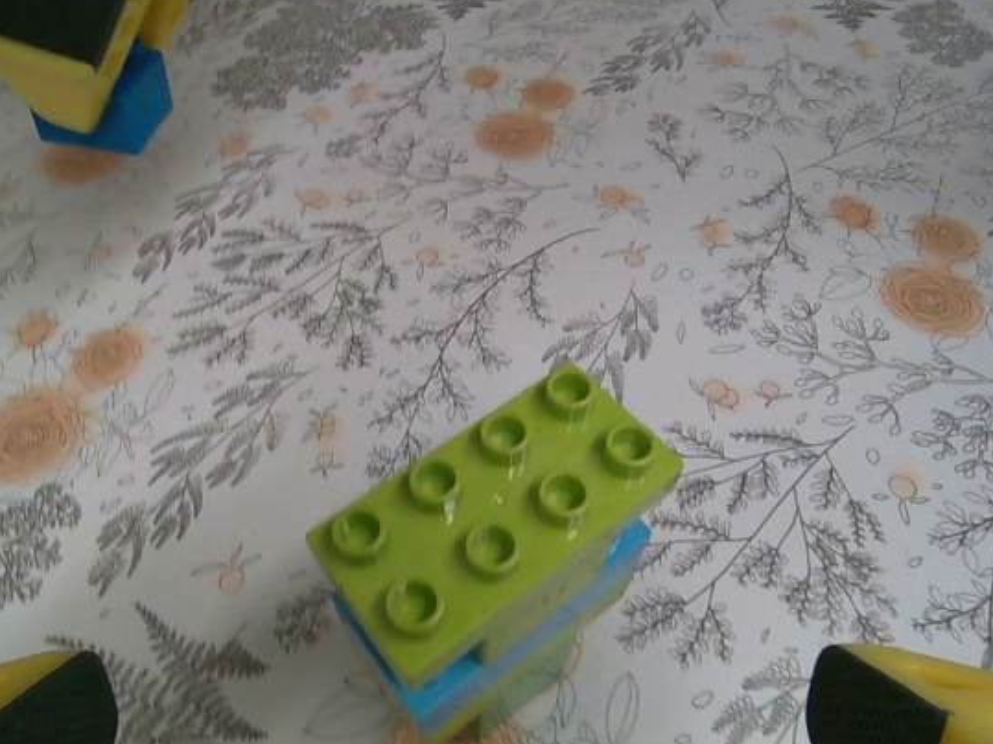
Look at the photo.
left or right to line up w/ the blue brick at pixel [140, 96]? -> Horizontally, the blue brick at pixel [140, 96] is offset from the gripper to the left.
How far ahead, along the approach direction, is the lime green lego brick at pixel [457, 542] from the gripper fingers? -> Along the gripper's pointing direction, the lime green lego brick at pixel [457, 542] lies ahead of the fingertips by 3.2cm.
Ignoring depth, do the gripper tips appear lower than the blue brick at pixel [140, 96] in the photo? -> Yes.
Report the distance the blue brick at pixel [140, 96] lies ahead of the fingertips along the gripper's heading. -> The axial distance from the jaws to the blue brick at pixel [140, 96] is 17.2cm.
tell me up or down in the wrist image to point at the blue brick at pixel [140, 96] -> To aim directly at the blue brick at pixel [140, 96], the end effector must shift, in its own camera frame, up.
